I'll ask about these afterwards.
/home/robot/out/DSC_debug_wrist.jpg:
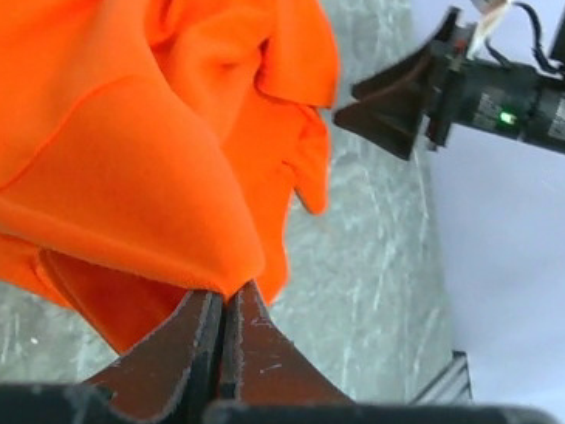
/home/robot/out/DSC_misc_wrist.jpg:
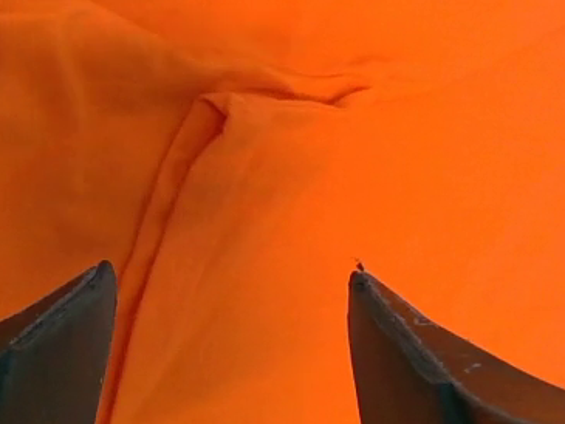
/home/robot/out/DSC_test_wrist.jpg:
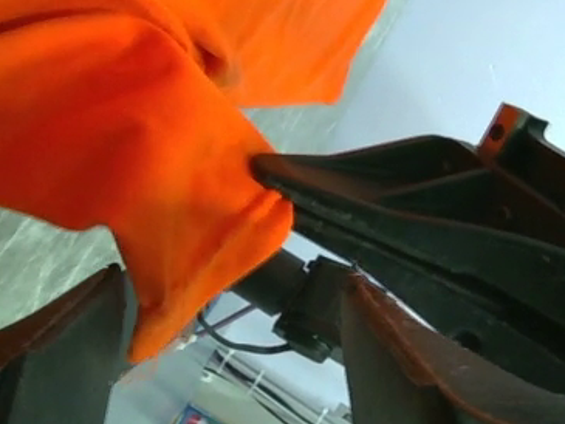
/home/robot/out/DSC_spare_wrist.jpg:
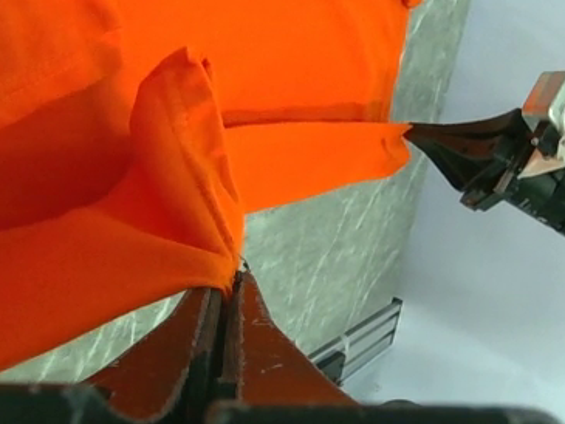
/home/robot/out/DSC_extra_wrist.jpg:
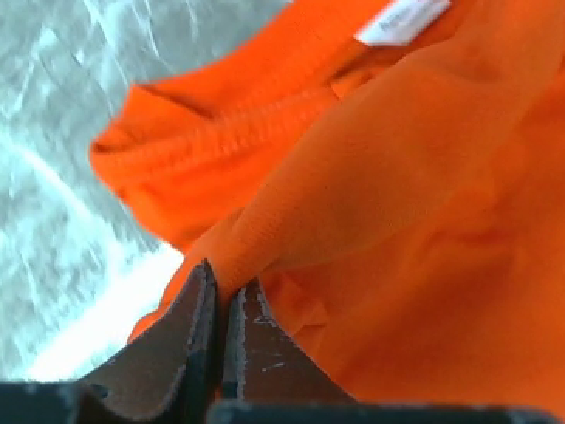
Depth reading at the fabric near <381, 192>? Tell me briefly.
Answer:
Roughly 15.0 centimetres from the viewpoint.
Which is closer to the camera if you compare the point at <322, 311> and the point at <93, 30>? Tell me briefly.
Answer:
The point at <322, 311> is nearer.
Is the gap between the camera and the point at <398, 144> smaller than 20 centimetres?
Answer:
Yes
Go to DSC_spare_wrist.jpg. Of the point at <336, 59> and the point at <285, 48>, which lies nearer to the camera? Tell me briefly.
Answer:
The point at <285, 48> is closer to the camera.
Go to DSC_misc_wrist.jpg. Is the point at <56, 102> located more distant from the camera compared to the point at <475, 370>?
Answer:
Yes
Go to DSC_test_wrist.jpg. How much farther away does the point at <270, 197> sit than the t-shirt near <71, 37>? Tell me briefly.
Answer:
Around 2.3 centimetres, I think.
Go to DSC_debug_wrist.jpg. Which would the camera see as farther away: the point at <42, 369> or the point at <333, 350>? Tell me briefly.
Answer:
the point at <333, 350>
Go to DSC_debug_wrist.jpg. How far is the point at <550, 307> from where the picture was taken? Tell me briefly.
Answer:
It's about 79.7 centimetres away.
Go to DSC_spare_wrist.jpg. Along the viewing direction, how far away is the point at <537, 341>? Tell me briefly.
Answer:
79.1 centimetres from the camera.
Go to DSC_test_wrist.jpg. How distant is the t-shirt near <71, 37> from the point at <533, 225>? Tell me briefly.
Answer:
14.3 centimetres or so.
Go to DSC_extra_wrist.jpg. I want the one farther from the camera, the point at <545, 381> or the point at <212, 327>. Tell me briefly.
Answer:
The point at <545, 381> lies farther out.
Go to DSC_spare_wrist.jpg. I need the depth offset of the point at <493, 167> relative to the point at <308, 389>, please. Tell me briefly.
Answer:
Approximately 42.5 centimetres.
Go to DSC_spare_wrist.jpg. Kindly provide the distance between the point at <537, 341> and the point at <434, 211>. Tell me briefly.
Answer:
21.2 centimetres
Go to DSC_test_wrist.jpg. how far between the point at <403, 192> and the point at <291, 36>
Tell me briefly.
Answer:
The distance is about 21.8 centimetres.
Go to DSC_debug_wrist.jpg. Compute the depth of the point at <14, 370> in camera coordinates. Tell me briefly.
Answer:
The point at <14, 370> sits about 35.1 centimetres away.
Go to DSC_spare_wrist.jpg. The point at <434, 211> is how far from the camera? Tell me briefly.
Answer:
Around 83.9 centimetres.
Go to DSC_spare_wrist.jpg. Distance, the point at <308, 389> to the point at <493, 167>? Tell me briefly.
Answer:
~46.1 centimetres
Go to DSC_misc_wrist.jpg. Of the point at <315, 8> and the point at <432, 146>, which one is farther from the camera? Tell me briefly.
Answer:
The point at <432, 146> is the farther one.
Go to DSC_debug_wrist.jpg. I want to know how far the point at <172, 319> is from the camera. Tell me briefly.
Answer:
It's about 10.7 centimetres away.
